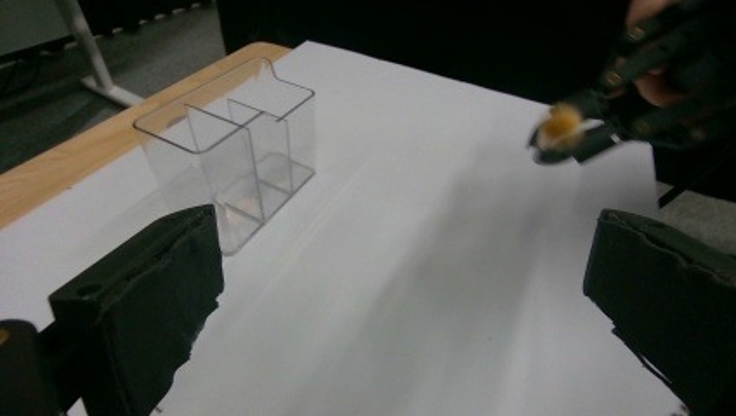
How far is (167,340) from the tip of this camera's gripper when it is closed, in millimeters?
67

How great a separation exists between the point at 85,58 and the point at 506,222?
1781mm

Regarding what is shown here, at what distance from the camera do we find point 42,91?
1594 mm

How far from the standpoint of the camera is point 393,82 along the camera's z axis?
20.39 inches

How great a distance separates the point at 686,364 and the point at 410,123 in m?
0.41

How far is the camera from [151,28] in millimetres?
2112

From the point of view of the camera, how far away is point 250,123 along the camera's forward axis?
0.25m

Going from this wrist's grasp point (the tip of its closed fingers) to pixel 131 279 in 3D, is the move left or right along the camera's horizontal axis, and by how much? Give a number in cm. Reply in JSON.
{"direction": "left", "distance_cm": 4.8}

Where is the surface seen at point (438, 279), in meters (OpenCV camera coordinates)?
(0.055, 0.056, 0.295)

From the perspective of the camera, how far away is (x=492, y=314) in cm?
27.7

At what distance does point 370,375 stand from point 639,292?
19.4cm

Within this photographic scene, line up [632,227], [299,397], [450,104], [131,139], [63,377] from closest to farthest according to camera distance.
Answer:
[63,377], [632,227], [299,397], [131,139], [450,104]

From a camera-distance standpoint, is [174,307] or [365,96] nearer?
[174,307]

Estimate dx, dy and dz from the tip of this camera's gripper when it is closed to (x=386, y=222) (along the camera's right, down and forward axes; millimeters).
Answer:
(6, 5, 221)

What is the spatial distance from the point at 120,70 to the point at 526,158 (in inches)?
78.20

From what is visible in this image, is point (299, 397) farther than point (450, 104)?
No

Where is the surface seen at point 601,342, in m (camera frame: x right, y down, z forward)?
(0.167, 0.096, 0.268)

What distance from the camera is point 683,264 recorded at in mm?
66

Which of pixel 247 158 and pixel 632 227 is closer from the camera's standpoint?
pixel 632 227

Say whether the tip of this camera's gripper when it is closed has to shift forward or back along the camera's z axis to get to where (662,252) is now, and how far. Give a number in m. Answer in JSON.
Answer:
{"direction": "back", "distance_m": 0.044}

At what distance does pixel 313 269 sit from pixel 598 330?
0.708 ft

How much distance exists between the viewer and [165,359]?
6.8cm

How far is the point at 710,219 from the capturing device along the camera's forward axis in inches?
46.67

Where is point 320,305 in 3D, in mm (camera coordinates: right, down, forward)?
(-35, 70, 272)

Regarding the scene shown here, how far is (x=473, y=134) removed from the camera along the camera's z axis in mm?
444

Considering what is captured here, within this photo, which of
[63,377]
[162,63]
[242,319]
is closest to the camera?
[63,377]

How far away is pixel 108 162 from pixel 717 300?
1.564 feet
